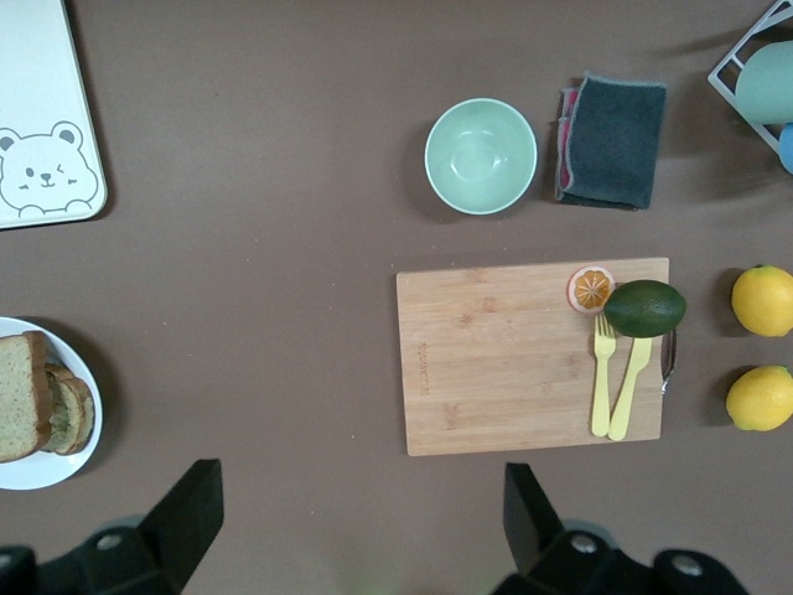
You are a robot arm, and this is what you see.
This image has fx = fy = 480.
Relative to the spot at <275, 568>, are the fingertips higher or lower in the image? higher
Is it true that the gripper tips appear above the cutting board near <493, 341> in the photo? no
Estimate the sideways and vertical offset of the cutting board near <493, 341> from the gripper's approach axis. right: 13.0 cm, down: 4.1 cm
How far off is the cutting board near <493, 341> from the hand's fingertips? 44.4 cm
